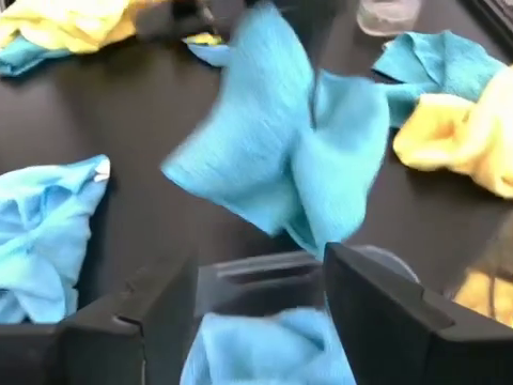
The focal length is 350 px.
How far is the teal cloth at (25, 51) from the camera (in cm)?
51.5
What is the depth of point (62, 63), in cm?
52.4
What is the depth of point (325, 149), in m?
0.20
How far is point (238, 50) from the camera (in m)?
0.19
